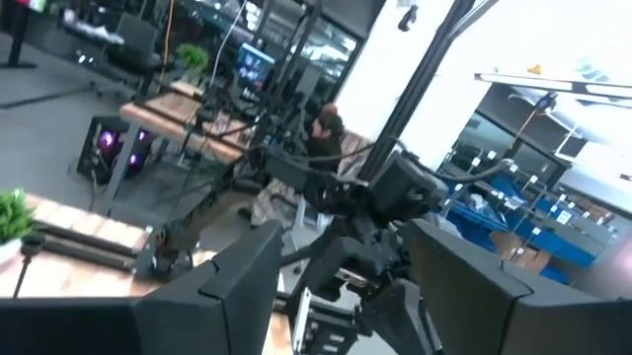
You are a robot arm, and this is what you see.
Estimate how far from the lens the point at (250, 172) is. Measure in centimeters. 56 centimeters
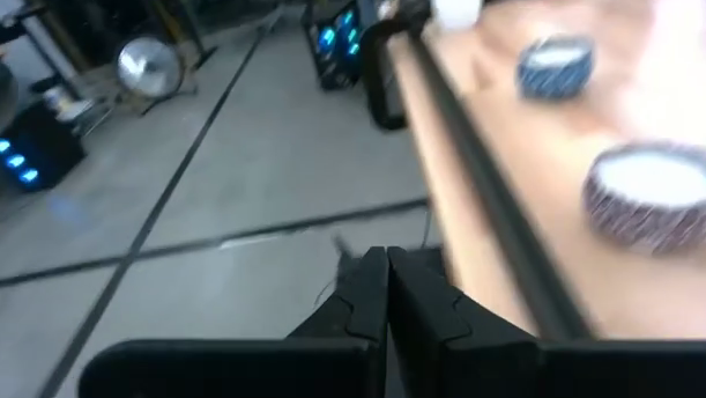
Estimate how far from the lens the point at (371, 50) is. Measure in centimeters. 53 centimeters
